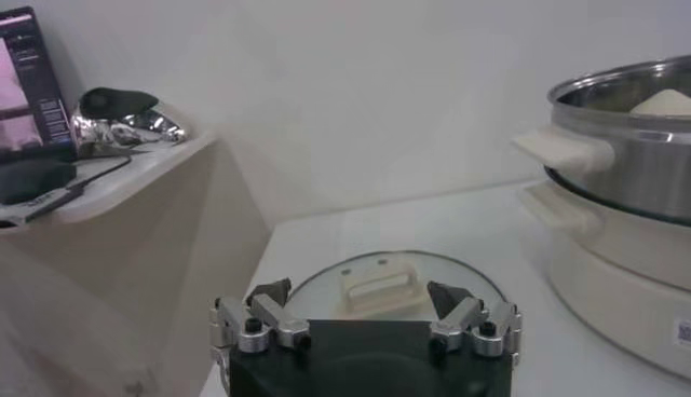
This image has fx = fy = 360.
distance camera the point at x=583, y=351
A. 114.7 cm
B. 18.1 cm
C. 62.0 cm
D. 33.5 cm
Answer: D
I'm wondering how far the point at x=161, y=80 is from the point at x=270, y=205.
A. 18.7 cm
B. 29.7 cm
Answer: B
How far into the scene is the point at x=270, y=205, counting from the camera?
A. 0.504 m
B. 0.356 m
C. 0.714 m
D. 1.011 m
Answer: C
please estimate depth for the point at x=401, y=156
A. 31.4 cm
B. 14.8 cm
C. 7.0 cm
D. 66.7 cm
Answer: D
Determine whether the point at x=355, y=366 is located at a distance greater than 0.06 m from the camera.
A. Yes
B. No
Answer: A
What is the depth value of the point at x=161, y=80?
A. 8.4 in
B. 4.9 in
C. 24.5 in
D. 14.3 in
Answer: C
